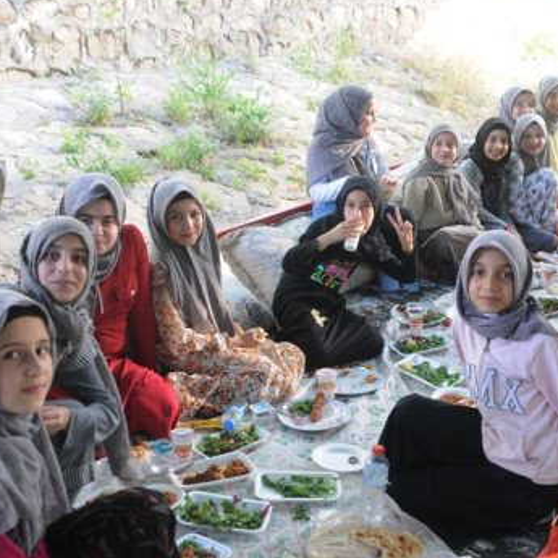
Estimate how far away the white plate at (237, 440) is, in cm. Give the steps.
Edge pixels: (194, 451), (271, 432)
True size: about 34.6 cm
Size in pixels = sqrt((271 - 194)^2 + (451 - 432)^2) = 79 px
Focal length: about 740 px
Distance from the camera = focal length * true size / size in pixels = 740 * 34.6 / 79 = 324.1 cm
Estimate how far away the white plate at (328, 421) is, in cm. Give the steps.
Edge pixels: (277, 414), (351, 414)
True size: about 34.2 cm
Size in pixels = 351 - 277 = 74 px
Distance from the camera = focal length * true size / size in pixels = 740 * 34.2 / 74 = 342.0 cm
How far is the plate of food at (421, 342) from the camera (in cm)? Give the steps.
Edge pixels: (391, 347), (445, 341)
True size: about 30.8 cm
Size in pixels = sqrt((445 - 391)^2 + (347 - 341)^2) = 54 px
Distance from the camera = focal length * true size / size in pixels = 740 * 30.8 / 54 = 422.1 cm
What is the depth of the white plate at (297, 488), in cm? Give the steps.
Edge pixels: (253, 486), (341, 486)
True size: about 34.1 cm
Size in pixels = 341 - 253 = 88 px
Distance from the camera = focal length * true size / size in pixels = 740 * 34.1 / 88 = 286.8 cm
